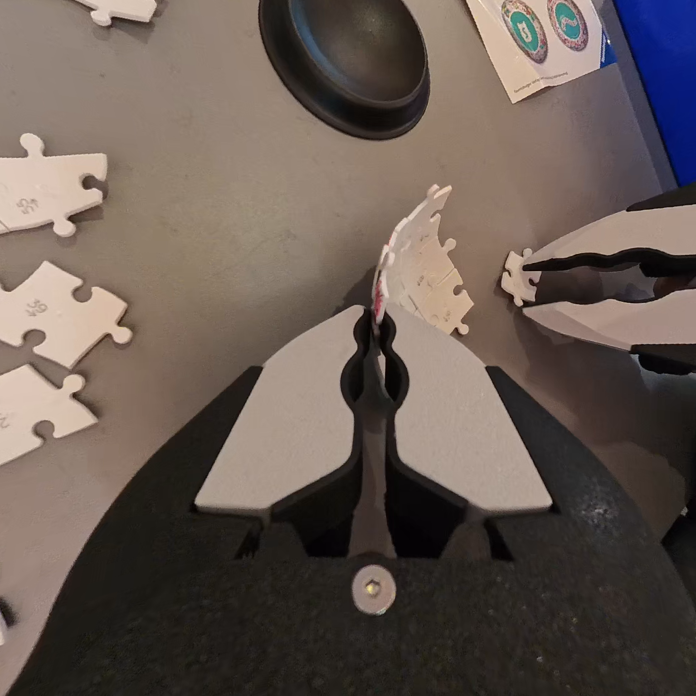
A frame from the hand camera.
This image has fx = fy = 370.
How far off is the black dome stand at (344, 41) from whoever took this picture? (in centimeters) 16.4 centimetres
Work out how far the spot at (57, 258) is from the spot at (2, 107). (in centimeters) 5.2 centimetres
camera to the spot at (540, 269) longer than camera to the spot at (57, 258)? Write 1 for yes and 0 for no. 1
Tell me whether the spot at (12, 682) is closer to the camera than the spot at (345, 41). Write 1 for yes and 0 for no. 1
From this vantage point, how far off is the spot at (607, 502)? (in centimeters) 6.1 centimetres
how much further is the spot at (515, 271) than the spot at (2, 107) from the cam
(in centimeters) 7.9 centimetres
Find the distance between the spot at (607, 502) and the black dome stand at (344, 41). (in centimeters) 20.3 centimetres
